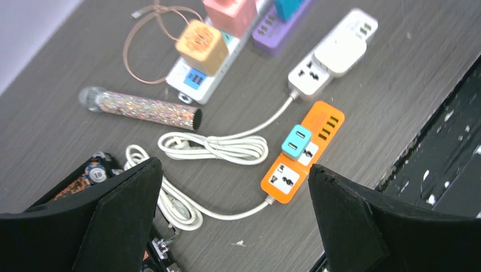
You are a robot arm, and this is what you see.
Which way is the small teal plug near (296,141) from the fingertips, left or right, and how far? A rough figure will do. Say it as you would aloud.
right: eight centimetres
How far is the fingertip position from the white power strip near (195,85)? A rough figure will do. Say it as you would aloud.
twenty-nine centimetres
if the hand moves 7 centimetres straight ahead, does it still fall short of the small teal plug near (296,141)
Return a boolean.
true
Relative to the gripper, how far over to the left or right is the purple strip near (271,33)? A rough figure will do. Say it as you would aloud.
right: six centimetres
How much farther forward along the gripper's pointing direction is the purple strip near (271,33) than the fingertips? A rough figure will do. Say it as you would aloud.
thirty-one centimetres
